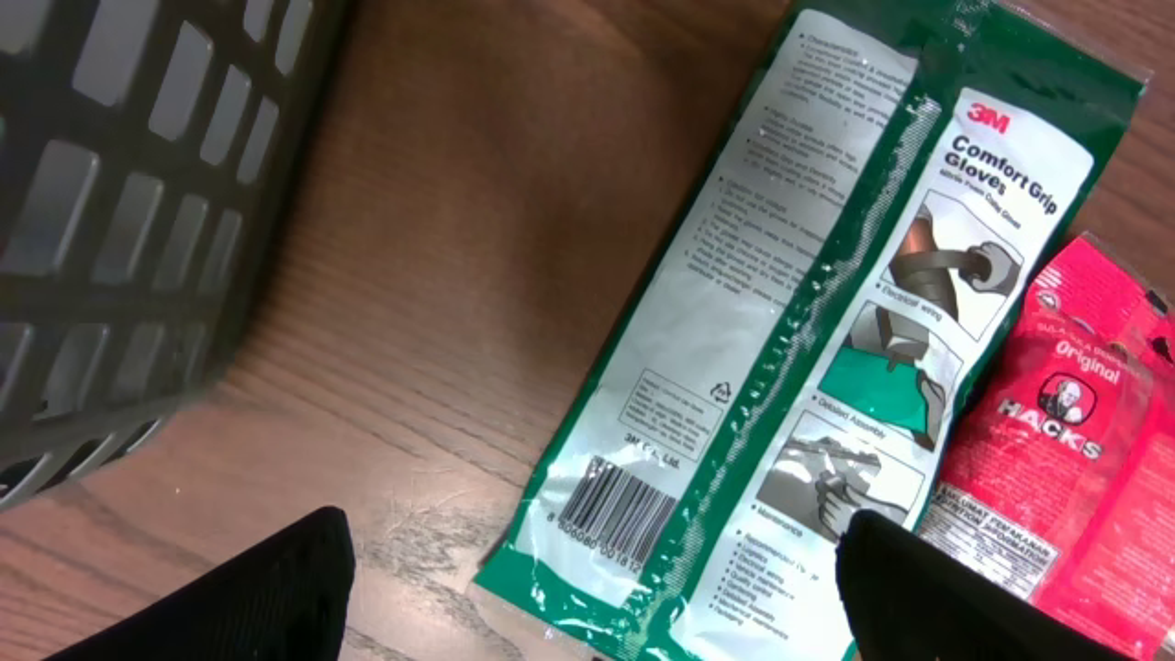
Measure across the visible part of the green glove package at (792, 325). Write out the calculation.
Real size ≈ 12.5 cm
Opposite edges: (661, 253), (954, 414)
Size in the image = √((954 − 661)² + (414 − 253)²) = 334 px
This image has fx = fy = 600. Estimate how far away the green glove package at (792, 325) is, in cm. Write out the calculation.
Depth = focal length × real size / size in the image = 600 × 12.5 / 334 = 22.5 cm
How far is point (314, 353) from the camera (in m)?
0.231
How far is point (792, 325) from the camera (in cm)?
22.3
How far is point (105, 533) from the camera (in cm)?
22.6
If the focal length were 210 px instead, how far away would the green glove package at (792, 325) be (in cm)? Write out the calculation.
Depth = focal length × real size / size in the image = 210 × 12.5 / 334 = 7.9 cm
